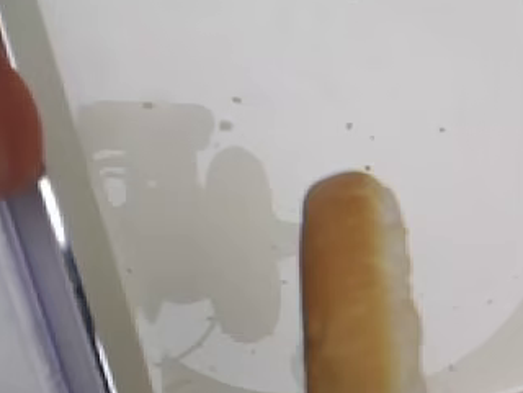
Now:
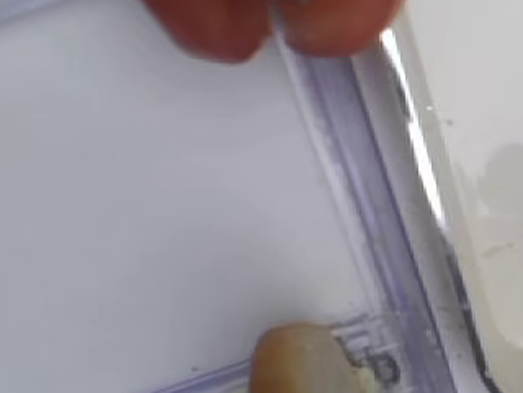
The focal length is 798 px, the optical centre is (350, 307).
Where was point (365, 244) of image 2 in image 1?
[49, 376]
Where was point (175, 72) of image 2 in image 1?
out of view
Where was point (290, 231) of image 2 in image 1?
out of view
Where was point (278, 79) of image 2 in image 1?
out of view
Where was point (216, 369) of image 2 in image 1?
out of view
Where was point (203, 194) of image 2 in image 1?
out of view
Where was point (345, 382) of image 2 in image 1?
out of view
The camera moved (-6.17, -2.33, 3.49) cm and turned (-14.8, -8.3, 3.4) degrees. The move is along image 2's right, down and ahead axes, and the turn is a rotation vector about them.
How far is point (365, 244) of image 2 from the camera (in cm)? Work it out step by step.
Same point in image 1: (49, 376)
Lens distortion: small
Corrected for the turn = (49, 376) rotated by (14.8, 8.3, -3.4) degrees = (172, 183)
Shift in x = 172 - 365 = -193 px
Pixels from centre = 172 - 350 = -178 px
Depth = (focal length · move right - pixels from centre · move ahead) / shift = (798 · (-6.17) - (-178) · 3.49) / (-193) = (-4923.66 - (-621.22)) / (-193) = -4302.44 / (-193) = 22.3 cm
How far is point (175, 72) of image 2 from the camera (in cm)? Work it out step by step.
Same point in image 1: out of view, so can't triangulate
Depth ≈ 20.0 cm
